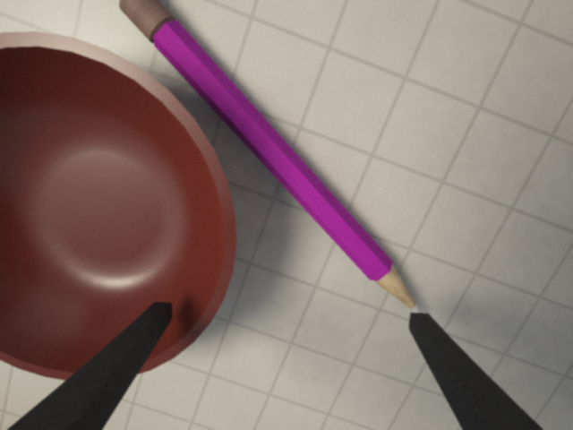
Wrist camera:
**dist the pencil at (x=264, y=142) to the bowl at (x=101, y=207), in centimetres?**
5.6 cm.

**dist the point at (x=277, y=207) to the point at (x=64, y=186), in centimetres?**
6.6 cm.

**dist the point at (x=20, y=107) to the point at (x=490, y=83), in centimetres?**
13.1 cm.

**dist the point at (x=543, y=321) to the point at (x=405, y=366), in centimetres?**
4.9 cm.

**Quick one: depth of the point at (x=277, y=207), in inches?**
4.5 in.

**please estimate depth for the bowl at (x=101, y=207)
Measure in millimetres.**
112 mm.

